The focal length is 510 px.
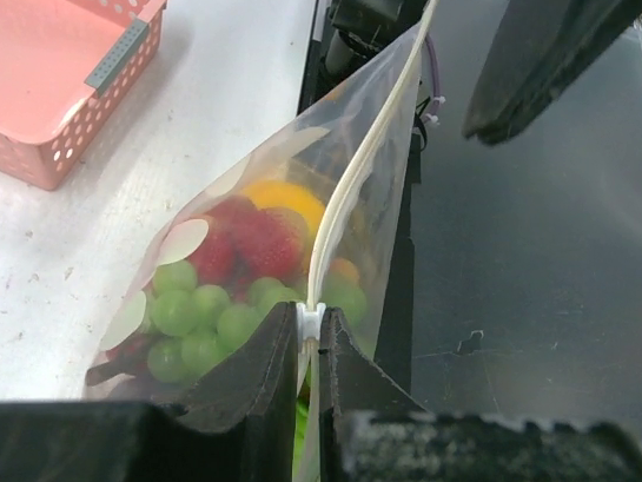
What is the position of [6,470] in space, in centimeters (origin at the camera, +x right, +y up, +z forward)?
(-1.9, -1.4, 3.0)

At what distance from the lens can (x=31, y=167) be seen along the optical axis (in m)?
0.39

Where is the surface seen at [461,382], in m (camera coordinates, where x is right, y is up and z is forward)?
(0.127, -0.128, 0.454)

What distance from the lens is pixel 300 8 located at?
0.60 metres

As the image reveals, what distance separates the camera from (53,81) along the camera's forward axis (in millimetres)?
464

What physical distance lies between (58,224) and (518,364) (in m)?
0.43

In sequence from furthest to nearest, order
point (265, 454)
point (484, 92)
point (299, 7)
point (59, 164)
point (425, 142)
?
point (299, 7), point (425, 142), point (59, 164), point (484, 92), point (265, 454)

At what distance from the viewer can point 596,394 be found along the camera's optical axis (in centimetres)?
49.2

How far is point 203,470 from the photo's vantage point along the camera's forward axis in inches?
1.81

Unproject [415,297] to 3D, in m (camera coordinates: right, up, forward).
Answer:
(0.089, -0.053, 0.476)

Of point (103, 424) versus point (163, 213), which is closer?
point (103, 424)

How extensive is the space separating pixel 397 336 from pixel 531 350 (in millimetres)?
145

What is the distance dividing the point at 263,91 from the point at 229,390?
0.48m

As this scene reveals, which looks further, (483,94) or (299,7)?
(299,7)

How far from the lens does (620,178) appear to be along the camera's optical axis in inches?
25.12

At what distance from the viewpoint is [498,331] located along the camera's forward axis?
0.49 m

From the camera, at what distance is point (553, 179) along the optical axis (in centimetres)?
60.1

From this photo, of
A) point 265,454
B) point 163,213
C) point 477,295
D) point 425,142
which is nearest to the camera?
point 265,454

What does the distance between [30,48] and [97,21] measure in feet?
0.23

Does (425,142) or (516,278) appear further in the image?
(425,142)

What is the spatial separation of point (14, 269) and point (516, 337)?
443 millimetres

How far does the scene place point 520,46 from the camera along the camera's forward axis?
0.12 meters

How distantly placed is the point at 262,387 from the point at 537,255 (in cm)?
52.1
